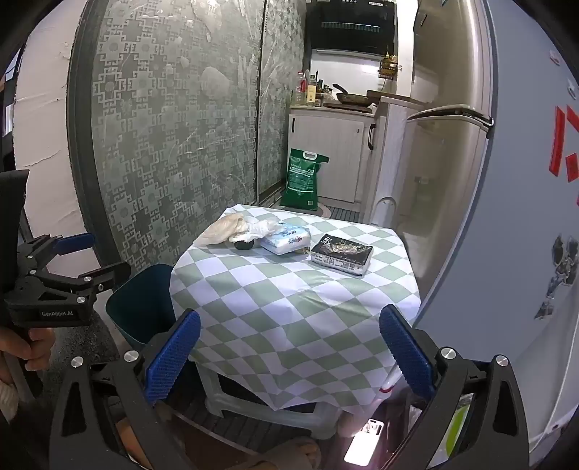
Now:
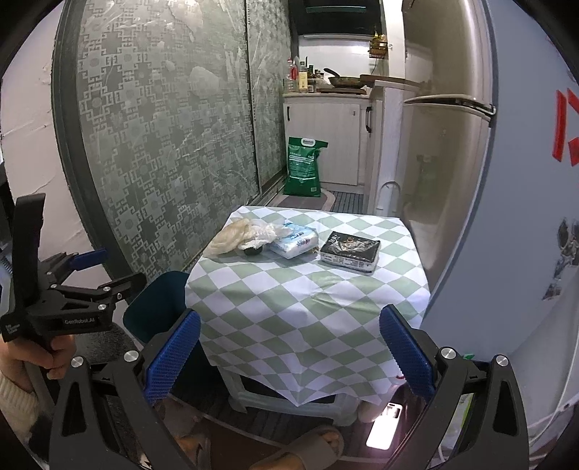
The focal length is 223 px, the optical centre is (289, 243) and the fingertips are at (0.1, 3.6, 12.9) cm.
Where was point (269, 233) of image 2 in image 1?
[261, 228]
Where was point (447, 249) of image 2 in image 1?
[439, 261]
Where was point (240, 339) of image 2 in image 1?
[221, 333]
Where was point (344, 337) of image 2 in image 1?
[329, 338]
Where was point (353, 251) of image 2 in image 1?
[344, 253]
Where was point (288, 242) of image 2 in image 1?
[279, 238]
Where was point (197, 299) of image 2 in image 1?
[181, 287]
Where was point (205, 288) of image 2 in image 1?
[190, 276]
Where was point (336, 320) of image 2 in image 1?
[322, 320]
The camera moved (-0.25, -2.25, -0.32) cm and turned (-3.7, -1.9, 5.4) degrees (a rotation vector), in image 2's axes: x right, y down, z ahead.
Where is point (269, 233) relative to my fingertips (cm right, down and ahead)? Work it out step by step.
In image 1: (261, 228)
Lens distortion: small
Corrected for the turn = (261, 228) rotated by (3.7, 1.9, -5.4) degrees = (266, 216)
Parallax in y = 216 - 233 = -17 px
Pixels from centre = 216 - 243 = -27 px
Depth = (focal length · move down - pixels from centre · move ahead) / parallax = (223 · (-2.25) - (-27) · (-0.32)) / (-17) = (-501.75 - 8.64) / (-17) = -510.39 / (-17) = 30.0 cm
Right of the camera = (x - centre x) · depth / focal length = (269 - 289) · 30.0 / 223 = -2.7 cm
Down from the camera = (y - centre y) · depth / focal length = (233 - 243) · 30.0 / 223 = -1.3 cm
From the fingertips = (right, down, depth) - fingertips = (-2.7, -1.3, 30.0) - (0.1, 3.6, 12.9) = (-2.8, -4.9, 17.1) cm
Between the fingers? no
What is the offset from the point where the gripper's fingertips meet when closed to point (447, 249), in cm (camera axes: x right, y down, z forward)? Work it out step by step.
In image 1: (439, 261)
Lens distortion: too large to triangulate
Depth by eye ≈ 22.8 cm
Right of the camera ≈ 20.0 cm
Down from the camera ≈ 0.7 cm
From the fingertips = (right, down, depth) - fingertips = (20.0, 0.7, 22.8) - (0.1, 3.6, 12.9) = (19.9, -2.9, 9.9) cm
Between the fingers? no
